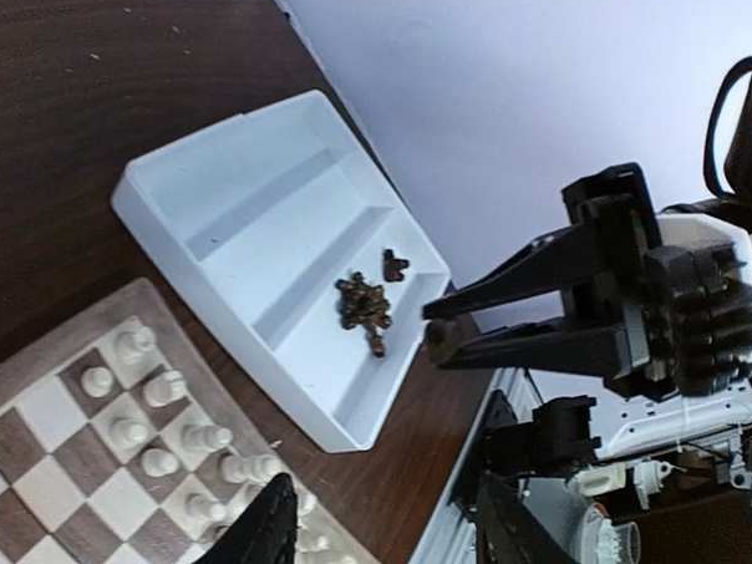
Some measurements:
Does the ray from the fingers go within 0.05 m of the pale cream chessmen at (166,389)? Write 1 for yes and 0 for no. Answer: 0
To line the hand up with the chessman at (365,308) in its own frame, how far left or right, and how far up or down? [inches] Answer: left by 0.8 in, down by 4.2 in
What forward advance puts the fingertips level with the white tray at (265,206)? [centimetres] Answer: 29.6 cm
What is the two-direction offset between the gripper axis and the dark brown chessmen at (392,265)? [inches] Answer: right by 0.2 in, down by 3.7 in
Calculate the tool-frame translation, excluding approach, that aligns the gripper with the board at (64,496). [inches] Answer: left by 6.4 in, down by 3.0 in
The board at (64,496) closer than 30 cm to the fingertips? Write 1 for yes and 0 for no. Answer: 1
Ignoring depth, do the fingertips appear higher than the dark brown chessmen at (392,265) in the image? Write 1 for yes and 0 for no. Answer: 0
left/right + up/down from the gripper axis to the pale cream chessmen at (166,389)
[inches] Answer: left by 4.5 in, down by 1.8 in
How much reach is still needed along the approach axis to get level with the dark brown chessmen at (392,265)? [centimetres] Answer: 36.9 cm
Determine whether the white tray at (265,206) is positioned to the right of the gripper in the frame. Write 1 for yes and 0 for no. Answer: 0
